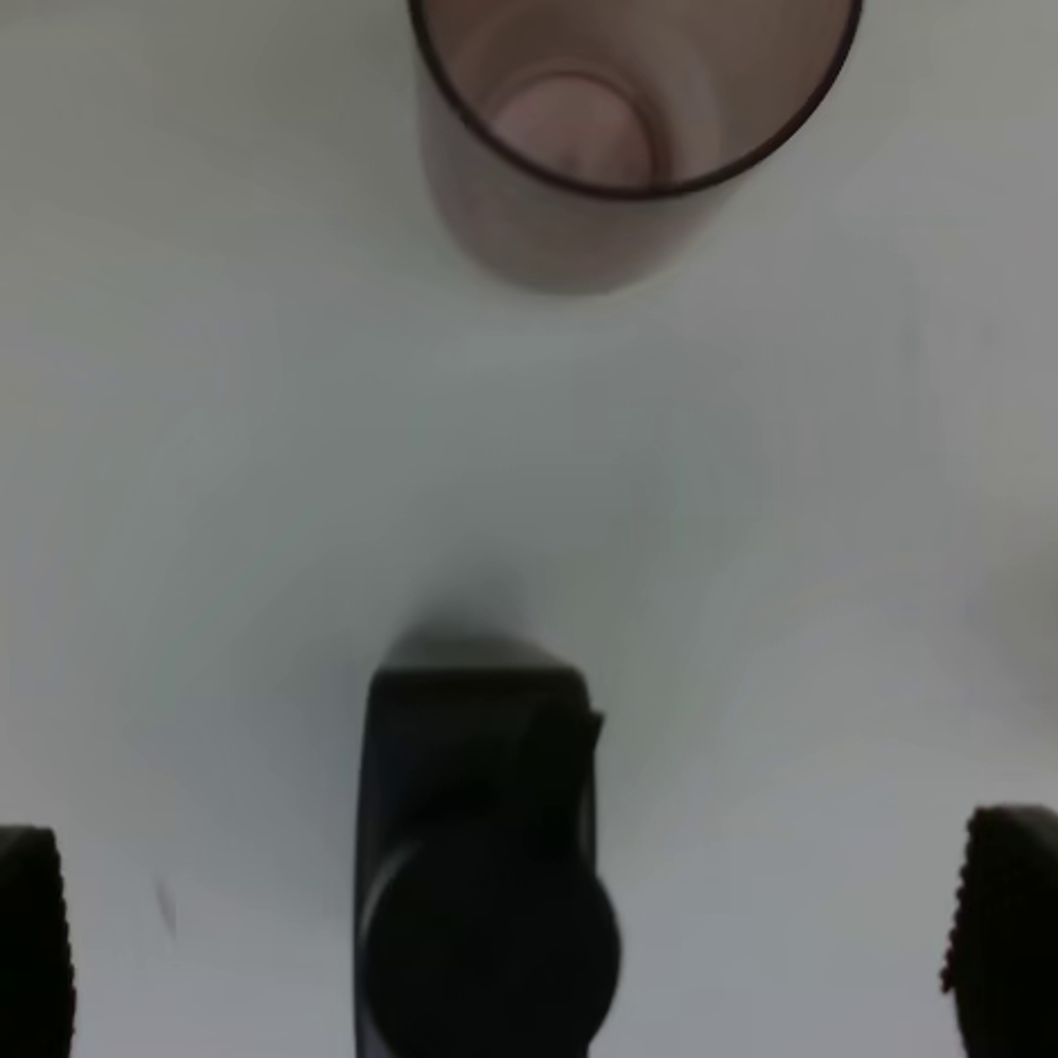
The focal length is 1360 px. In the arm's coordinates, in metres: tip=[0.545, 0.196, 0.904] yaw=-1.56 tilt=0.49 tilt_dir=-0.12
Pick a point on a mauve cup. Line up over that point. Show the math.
Mauve cup: pixel (587, 100)
Spot straight below the gripper: (483, 808)
Offset right in the image ~ 0.031 m
Offset up in the image ~ 0.131 m
Image right, in the arm's axes = (cos(yaw), sin(yaw)) = (cos(-1.56), sin(-1.56)) = (0.011, -1.000)
Image up, in the arm's axes = (-sin(yaw), cos(yaw)) = (1.000, 0.011)
Move = offset right * image right + offset up * image up = 0.031 * (0.011, -1.000) + 0.131 * (1.000, 0.011) = (0.131, -0.030) m
Target = tip + move = (0.545, 0.196) + (0.131, -0.030) = (0.676, 0.166) m
Length of the move = sqrt(0.131**2 + (-0.030)**2) = 0.134 m
Lined up to begin with (within 0.02 m)? 0.134 >= 0.02, so no
